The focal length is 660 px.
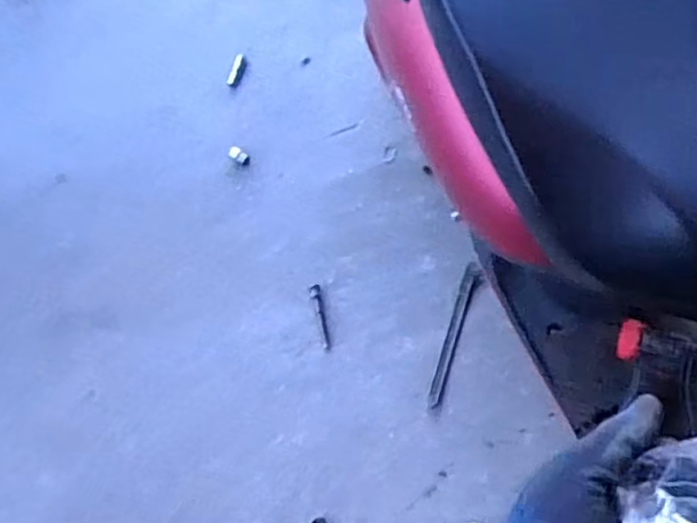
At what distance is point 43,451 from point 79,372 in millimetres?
137

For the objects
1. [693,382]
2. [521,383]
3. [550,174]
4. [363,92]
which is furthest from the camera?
[363,92]

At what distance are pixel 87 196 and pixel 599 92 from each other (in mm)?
1107

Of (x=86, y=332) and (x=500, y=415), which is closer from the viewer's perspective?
(x=500, y=415)

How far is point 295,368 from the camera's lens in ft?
4.161

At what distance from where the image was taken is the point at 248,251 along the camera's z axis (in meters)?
1.335

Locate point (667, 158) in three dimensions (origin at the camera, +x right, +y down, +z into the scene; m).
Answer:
(0.320, -0.101, 0.605)

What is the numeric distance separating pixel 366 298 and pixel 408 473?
319 millimetres

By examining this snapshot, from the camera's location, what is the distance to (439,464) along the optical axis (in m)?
1.215

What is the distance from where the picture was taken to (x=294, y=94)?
137.3 centimetres

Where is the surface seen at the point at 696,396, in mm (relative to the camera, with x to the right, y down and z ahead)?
(502, 196, 898)

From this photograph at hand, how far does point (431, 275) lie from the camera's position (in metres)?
1.268

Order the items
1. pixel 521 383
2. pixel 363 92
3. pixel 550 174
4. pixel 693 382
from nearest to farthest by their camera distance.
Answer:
pixel 550 174, pixel 693 382, pixel 521 383, pixel 363 92

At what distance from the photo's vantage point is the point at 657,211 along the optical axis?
0.610 m

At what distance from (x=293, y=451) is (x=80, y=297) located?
1.649 feet

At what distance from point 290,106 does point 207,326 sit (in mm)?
461

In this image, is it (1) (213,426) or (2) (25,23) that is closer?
(1) (213,426)

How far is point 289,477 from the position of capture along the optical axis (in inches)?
48.34

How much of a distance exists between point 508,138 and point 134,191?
0.981 metres

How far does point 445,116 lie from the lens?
0.799 m

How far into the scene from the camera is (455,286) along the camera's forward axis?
125.8cm

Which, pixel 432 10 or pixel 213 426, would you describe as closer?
pixel 432 10

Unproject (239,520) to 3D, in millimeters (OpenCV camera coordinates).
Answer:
(-167, 423, 1215)
